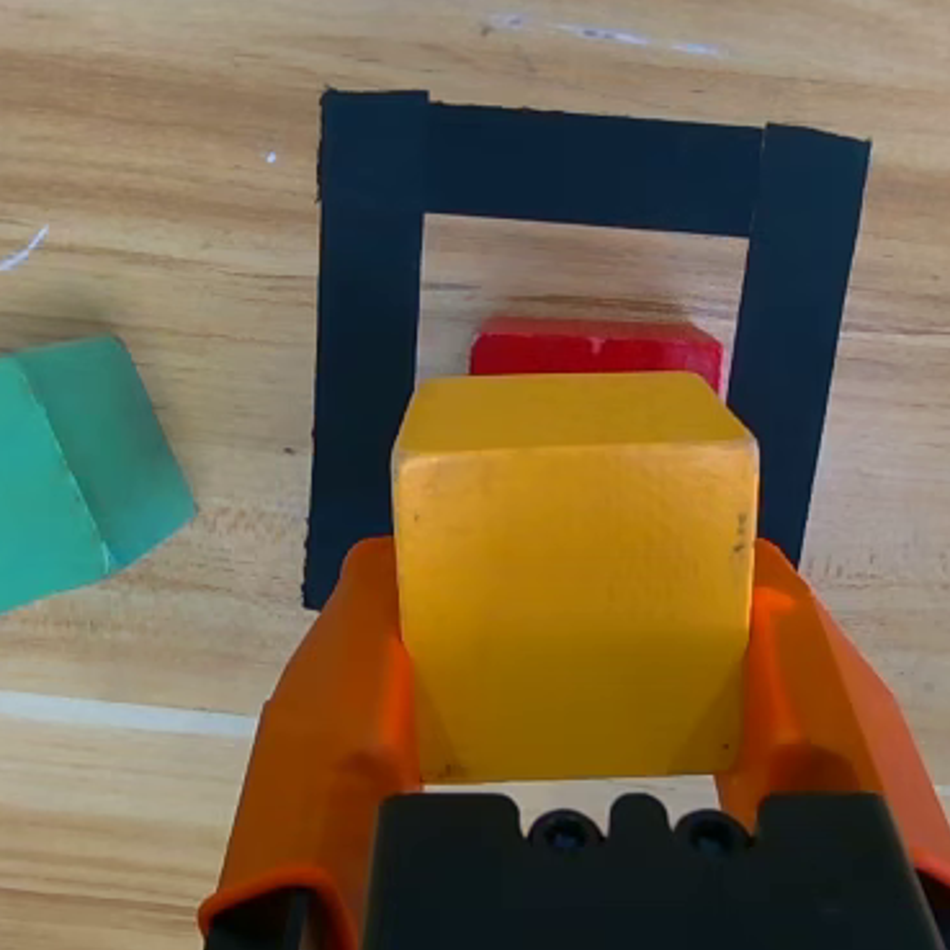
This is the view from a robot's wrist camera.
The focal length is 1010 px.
To help someone find the small matte yellow cube @ (x=577, y=511), should I tell them to look left of the green cube @ (x=11, y=482) in the image?
no

Pushing the green cube @ (x=11, y=482) from its left side in the image, would it travel toward the edge or the middle of the photo?
the middle

Suppose one were moved onto the camera's line of sight to the other, both keeping their distances. Which of the small matte yellow cube @ (x=577, y=511) or the green cube @ (x=11, y=482) would do the blocking?
the small matte yellow cube

